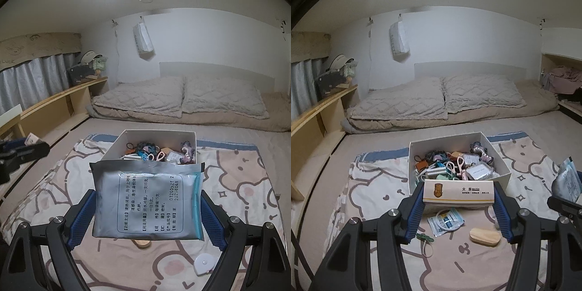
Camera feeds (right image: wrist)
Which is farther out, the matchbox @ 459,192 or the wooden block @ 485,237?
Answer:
The wooden block is further away.
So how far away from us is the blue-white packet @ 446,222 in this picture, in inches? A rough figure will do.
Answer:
15 inches, roughly.
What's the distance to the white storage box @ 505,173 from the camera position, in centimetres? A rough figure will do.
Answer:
44 centimetres, roughly.
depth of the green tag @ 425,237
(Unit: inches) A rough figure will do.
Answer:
Estimated at 13 inches.
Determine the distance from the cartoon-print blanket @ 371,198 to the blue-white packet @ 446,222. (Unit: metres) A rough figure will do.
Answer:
roughly 0.30 metres
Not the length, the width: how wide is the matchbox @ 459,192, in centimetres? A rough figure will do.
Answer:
The matchbox @ 459,192: about 2 centimetres.
